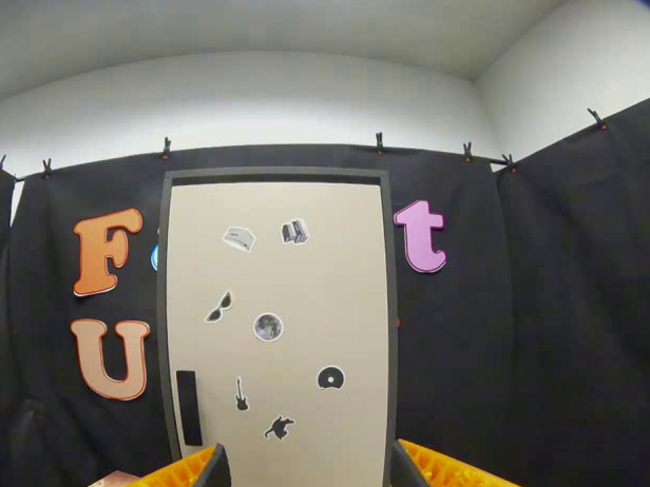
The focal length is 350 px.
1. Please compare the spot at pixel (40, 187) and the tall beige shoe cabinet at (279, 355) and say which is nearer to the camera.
the tall beige shoe cabinet at (279, 355)
